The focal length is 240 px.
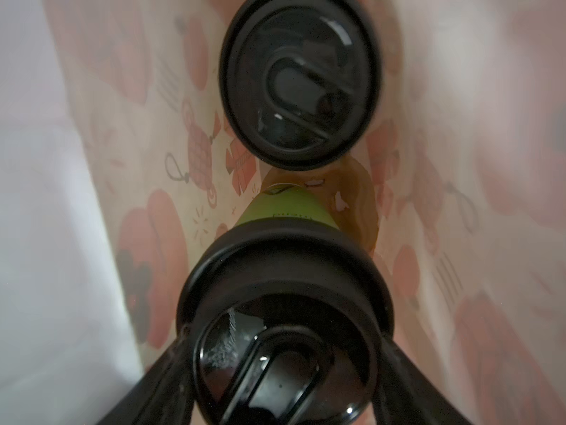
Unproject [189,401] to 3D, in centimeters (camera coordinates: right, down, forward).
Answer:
(-3.3, 6.2, 8.6)

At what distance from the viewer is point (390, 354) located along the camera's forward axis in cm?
7.8

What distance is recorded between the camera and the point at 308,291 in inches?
2.96

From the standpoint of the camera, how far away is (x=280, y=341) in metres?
0.08

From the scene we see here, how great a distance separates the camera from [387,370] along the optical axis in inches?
3.07

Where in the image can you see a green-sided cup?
(283, 211)

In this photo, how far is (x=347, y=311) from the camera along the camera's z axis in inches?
3.03

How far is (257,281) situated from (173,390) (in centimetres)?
4.1

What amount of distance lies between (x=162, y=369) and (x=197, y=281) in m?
0.03

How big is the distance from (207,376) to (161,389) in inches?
0.65

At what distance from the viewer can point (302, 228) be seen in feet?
0.29

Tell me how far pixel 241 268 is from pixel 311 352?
35 mm

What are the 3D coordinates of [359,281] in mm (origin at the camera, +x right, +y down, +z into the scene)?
(28, 24, 89)

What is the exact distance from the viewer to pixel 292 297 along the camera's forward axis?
7.7 cm

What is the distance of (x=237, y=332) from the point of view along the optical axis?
7.9 centimetres
